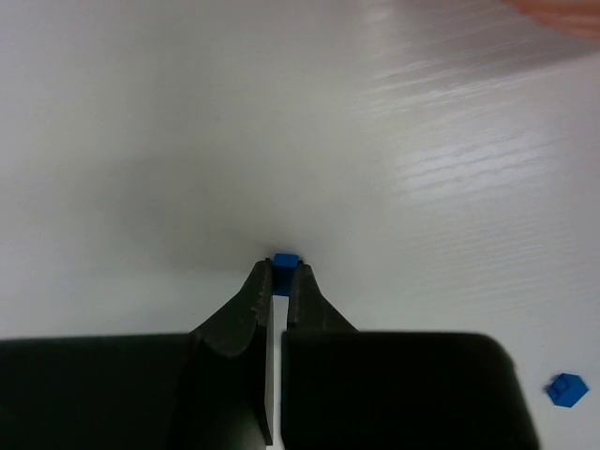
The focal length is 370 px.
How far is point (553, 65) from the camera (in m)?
0.11
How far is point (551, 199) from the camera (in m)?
0.13
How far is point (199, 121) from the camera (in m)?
0.12
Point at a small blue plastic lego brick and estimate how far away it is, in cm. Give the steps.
Position in the image: (567, 388)
Endpoints: (553, 402), (579, 376)
Apparent size = sqrt((579 - 553)**2 + (402 - 376)**2) = 37 px
Actual size ~ 1.8 cm
Depth = focal length * actual size / apparent size = 370 * 1.8 / 37 = 18.0 cm
